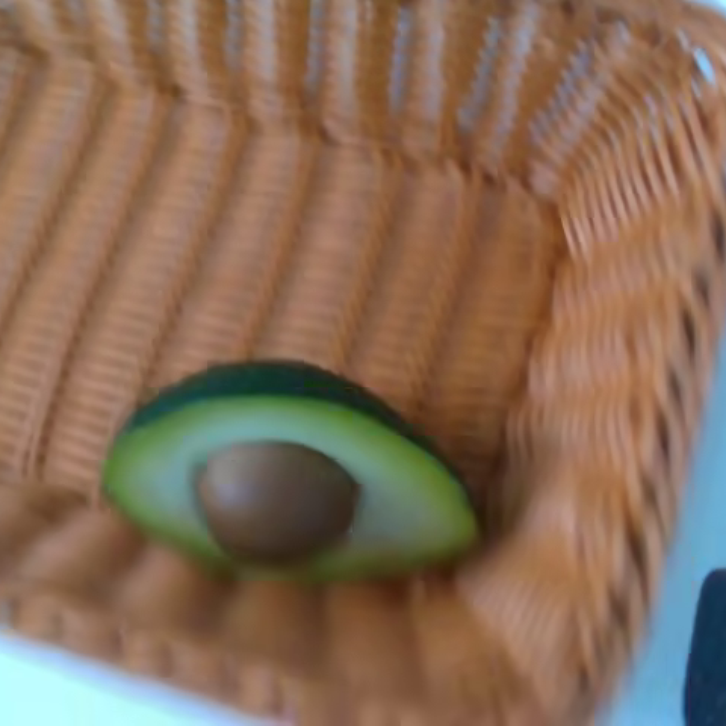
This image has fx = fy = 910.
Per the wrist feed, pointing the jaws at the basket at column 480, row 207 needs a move up.
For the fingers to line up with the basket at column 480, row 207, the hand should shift 4.9 cm to the right.
